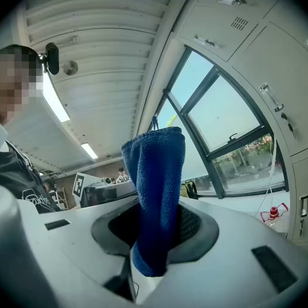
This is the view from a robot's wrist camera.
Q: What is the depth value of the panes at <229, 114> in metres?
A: From where the picture was taken, the panes at <229, 114> is about 0.81 m away.
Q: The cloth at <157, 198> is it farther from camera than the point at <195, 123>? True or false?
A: False.
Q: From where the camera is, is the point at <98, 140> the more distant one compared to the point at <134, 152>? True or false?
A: True.
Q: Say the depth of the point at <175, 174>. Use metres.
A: Relative to the camera, the point at <175, 174> sits at a depth of 0.08 m.
